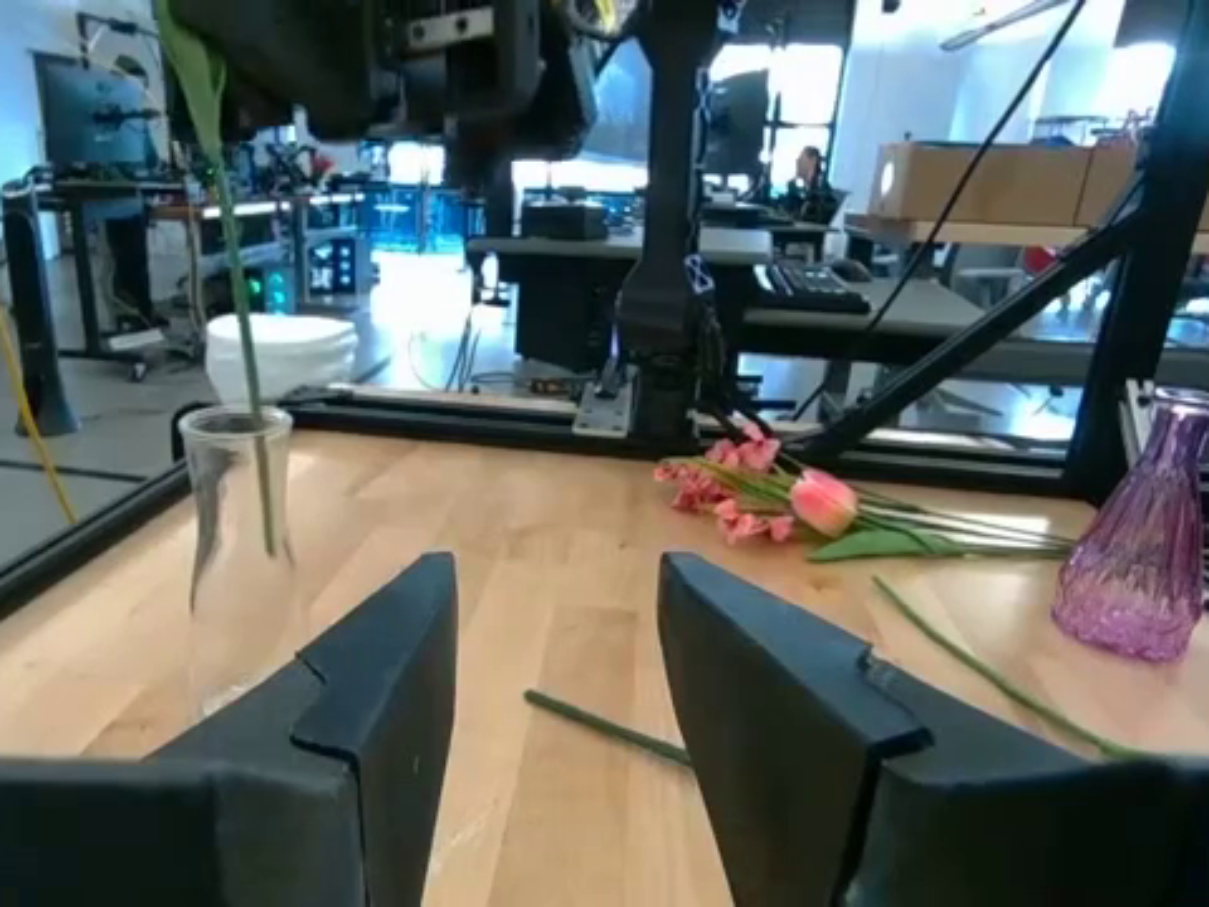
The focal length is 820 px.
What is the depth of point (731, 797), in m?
0.085
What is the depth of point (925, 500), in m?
0.697
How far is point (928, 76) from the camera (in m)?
4.209
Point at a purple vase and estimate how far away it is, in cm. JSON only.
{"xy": [1162, 515], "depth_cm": 44.4}
